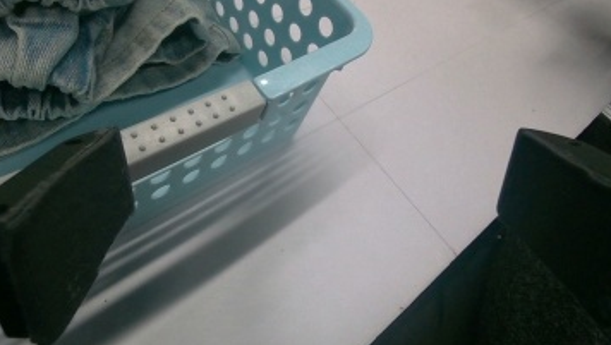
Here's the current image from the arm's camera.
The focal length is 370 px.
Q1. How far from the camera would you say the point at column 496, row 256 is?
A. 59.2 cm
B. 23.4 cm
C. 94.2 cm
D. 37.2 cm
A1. B

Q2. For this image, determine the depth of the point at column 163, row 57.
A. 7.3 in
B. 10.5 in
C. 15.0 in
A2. A

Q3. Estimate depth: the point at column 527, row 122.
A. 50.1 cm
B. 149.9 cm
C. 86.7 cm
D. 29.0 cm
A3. D

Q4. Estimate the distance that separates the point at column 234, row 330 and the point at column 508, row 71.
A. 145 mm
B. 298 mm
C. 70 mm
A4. B

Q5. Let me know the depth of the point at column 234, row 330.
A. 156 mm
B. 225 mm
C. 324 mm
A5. A

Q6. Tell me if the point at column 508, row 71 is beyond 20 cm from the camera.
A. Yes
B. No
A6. A

